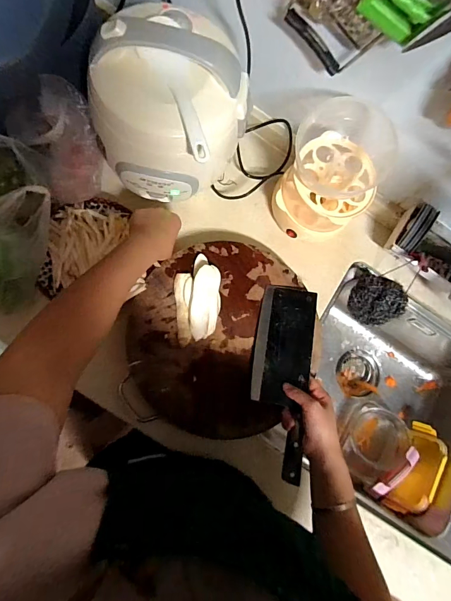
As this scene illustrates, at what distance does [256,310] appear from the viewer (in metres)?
0.601

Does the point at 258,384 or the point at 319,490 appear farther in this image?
the point at 258,384

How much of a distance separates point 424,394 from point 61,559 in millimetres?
874

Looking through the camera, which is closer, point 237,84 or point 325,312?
point 237,84

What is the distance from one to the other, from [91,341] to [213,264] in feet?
0.834

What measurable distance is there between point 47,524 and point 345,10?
0.594 meters

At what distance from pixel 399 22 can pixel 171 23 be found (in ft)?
0.908

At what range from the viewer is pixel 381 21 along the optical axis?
0.395 m

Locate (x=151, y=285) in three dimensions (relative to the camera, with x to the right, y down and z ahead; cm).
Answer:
(-12.0, -2.4, 58.2)

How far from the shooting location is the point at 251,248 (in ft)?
2.024

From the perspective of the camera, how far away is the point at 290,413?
0.551 m

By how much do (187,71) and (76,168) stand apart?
0.707 feet

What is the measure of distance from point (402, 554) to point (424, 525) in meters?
0.096

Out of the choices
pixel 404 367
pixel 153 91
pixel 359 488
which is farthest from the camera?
pixel 404 367

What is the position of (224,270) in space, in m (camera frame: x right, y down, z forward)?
(-0.002, -0.051, 0.604)

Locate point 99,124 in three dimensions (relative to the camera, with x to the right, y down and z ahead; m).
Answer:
(-0.179, -0.249, 0.505)

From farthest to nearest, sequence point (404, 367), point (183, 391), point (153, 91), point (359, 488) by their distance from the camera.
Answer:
point (404, 367)
point (359, 488)
point (183, 391)
point (153, 91)

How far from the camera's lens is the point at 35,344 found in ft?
1.204

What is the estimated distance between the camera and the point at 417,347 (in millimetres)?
871

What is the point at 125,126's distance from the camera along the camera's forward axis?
481 millimetres

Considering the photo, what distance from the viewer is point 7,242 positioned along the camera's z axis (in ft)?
1.564

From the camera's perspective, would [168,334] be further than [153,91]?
Yes

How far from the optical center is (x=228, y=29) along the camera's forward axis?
55.5cm
